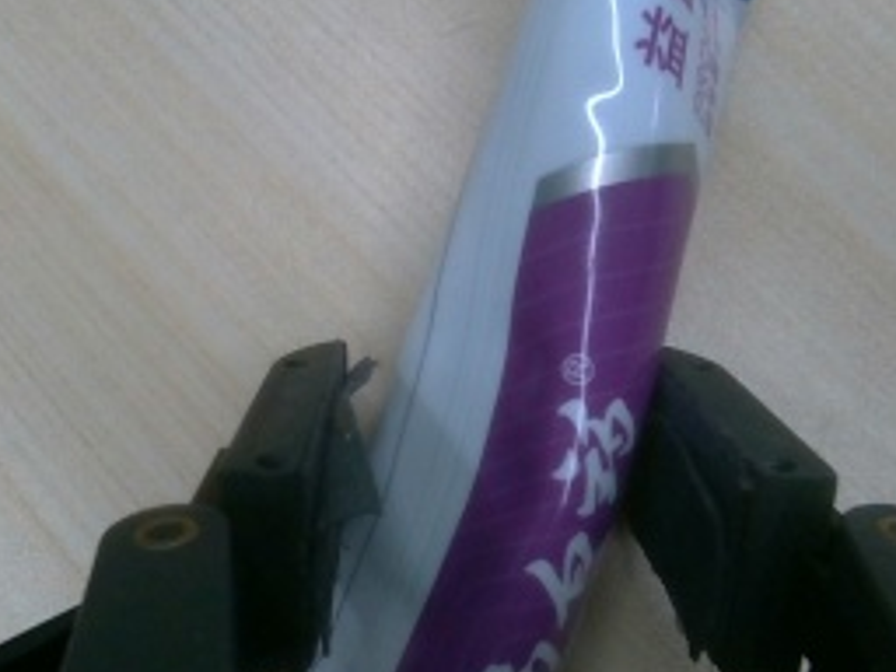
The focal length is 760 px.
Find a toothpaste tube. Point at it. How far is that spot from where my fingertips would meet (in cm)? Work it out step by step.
Where the fingertips would meet: pixel (478, 394), depth ≈ 11.2 cm
Toothpaste tube: pixel (505, 442), depth ≈ 8.0 cm
Ahead = object depth − fingertip depth = 8.0 − 11.2 = -3.2 cm
Right of the fingertips ≈ 0.0 cm
Down from the fingertips ≈ 0.3 cm
Distance = √(ahead² + right² + down²) = √((-3.2)² + 0.0² + 0.3²) = 3.2 cm
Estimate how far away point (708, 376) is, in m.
0.09
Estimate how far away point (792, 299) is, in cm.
11.4
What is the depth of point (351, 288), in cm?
11.8
